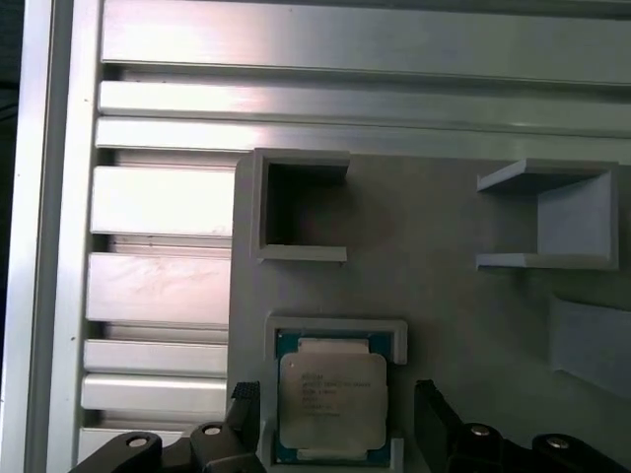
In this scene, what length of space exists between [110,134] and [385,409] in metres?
0.171

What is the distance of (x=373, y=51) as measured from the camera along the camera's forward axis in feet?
0.593

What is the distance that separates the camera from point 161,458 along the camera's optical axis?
99 mm

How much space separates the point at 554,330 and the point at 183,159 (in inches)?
7.19

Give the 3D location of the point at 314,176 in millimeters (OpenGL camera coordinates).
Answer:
(0, 25, -156)

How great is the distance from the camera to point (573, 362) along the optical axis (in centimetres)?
15.8

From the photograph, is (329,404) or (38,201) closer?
(329,404)

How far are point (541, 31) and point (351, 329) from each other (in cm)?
16.5

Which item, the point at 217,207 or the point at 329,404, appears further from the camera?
the point at 217,207

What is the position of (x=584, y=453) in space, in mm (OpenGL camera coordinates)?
(66, -52, -94)

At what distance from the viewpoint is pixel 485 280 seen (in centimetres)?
17.1

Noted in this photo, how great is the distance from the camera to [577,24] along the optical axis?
18.2 cm

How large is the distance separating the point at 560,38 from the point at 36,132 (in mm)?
247

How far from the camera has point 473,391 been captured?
169 millimetres

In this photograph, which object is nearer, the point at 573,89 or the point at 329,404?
the point at 329,404

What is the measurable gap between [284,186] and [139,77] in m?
0.091

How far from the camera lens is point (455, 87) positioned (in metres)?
0.182

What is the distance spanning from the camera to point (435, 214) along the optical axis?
0.563 ft

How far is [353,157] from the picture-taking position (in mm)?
173

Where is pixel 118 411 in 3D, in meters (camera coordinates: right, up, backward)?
(-0.088, -0.077, -0.175)

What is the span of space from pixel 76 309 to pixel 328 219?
12.1 cm
